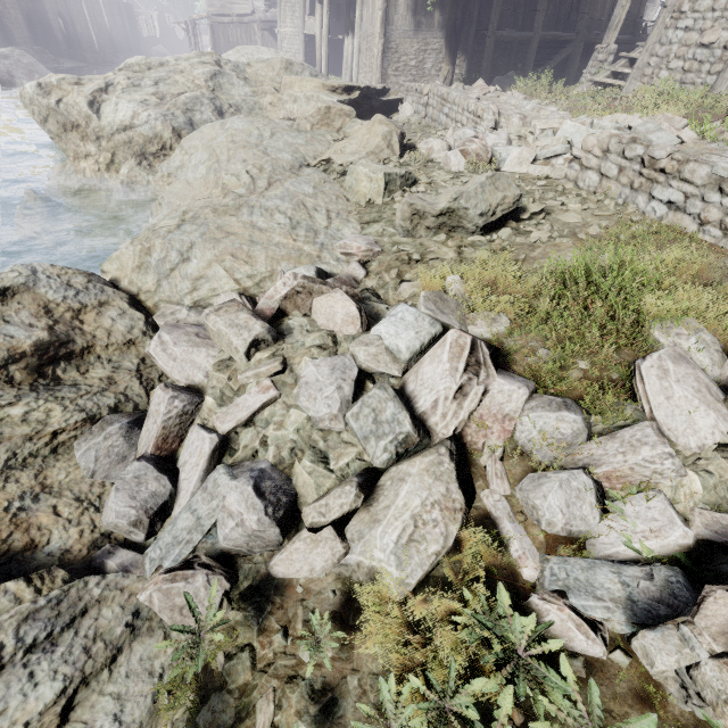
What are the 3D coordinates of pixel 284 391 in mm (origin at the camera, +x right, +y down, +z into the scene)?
(-575, 203, 2646)

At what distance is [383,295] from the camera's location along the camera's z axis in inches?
144

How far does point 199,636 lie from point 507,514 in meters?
1.63

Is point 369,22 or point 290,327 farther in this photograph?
point 369,22

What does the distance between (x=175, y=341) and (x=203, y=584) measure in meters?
1.98

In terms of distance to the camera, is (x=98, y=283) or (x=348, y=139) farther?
(x=348, y=139)

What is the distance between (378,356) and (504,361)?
3.00 ft

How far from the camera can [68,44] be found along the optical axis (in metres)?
53.5

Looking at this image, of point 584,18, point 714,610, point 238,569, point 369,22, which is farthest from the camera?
point 369,22

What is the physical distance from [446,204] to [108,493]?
3.78 meters

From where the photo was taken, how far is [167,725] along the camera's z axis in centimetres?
177

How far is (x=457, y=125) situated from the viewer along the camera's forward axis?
25.8 ft

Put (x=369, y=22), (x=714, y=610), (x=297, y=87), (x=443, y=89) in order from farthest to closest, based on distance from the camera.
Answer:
(x=369, y=22), (x=297, y=87), (x=443, y=89), (x=714, y=610)

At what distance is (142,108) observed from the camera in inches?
337

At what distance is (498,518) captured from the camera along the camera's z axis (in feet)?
6.23

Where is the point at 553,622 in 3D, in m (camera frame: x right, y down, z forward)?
(0.75, 1.03, 1.45)

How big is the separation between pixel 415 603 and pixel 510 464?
2.94ft

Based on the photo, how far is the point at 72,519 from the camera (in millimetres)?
2410

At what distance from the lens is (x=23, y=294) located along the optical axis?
326 cm

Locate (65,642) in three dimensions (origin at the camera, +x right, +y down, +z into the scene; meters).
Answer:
(-1.50, 1.39, 1.82)

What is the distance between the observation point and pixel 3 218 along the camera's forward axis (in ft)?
34.1

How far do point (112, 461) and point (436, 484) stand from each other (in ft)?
7.64

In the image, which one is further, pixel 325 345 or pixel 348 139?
pixel 348 139
